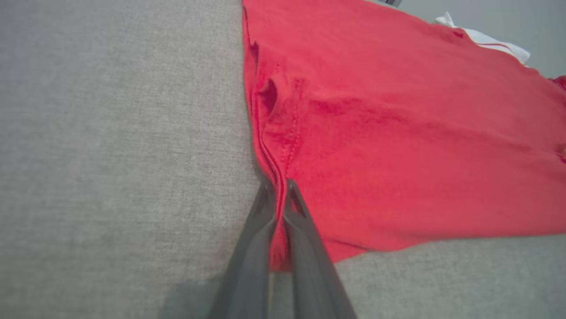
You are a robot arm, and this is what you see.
The spot at (235, 224) has a depth from the camera of 92 millimeters.
The spot at (112, 221) lies at roughly 82 millimeters from the camera.
Measured from the camera, the spot at (372, 63) sits behind the spot at (244, 86) by 43 millimeters.
Depth-wise, the spot at (480, 168) exceeds the spot at (287, 170) by 39 millimeters.
The distance between the lens and the spot at (429, 80) is 177 millimeters.
The Euclidean distance from the spot at (429, 80) to the spot at (235, 224) measures 192 millimeters.
